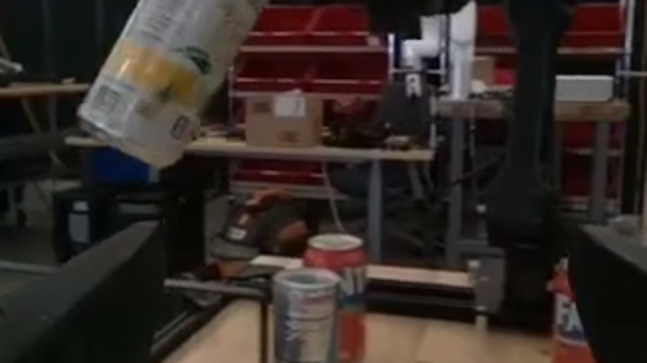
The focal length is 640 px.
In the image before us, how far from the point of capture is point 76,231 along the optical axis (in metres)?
3.01

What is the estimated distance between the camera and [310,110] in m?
2.83

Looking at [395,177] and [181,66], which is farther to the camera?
[395,177]

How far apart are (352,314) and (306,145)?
220.6cm

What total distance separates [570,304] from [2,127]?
3880 mm

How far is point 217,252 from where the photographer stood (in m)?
2.59

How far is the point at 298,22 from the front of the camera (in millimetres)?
4190

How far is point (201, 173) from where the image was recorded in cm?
335.2

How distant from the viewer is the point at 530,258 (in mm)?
745

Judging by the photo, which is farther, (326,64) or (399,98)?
(326,64)

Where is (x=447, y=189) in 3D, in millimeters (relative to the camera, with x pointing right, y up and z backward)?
(551, -33, -2868)

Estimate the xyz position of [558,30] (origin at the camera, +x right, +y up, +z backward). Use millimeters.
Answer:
(259, 167, -699)

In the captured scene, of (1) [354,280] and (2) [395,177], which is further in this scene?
(2) [395,177]

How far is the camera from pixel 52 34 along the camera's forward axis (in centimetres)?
465.9

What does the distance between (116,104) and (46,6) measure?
4933 mm

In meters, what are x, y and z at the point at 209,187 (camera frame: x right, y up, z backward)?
(-0.609, -0.028, -3.444)

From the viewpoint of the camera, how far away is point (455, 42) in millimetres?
2550

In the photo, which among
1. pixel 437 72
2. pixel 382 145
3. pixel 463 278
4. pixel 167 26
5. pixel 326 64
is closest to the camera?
pixel 167 26

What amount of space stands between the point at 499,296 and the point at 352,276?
0.746ft

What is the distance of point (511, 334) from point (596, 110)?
1905 millimetres

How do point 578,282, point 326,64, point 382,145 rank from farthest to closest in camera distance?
point 326,64
point 382,145
point 578,282

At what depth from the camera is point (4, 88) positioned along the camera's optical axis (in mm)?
3521

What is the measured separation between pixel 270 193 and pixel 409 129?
69.5 centimetres
